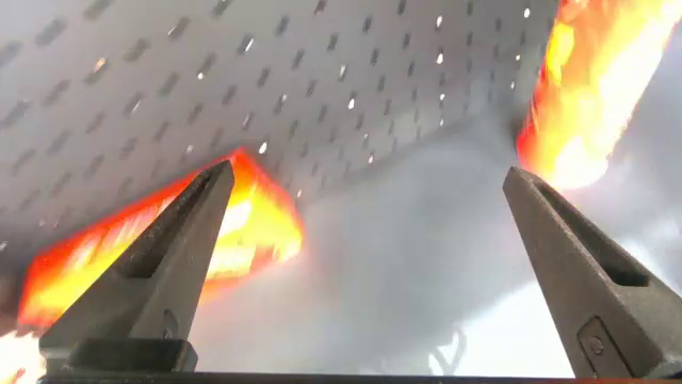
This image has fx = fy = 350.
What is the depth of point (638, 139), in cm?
28.2
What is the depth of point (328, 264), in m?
0.291
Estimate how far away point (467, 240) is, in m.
0.274
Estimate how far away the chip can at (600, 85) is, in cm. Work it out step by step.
Real size ≈ 6.4 cm
Endpoints: (545, 57), (636, 103)
Apparent size = √((636 − 545)² + (103 − 57)²) = 102 px
Depth = focal length × real size / apparent size = 350 × 6.4 / 102 = 22.0 cm
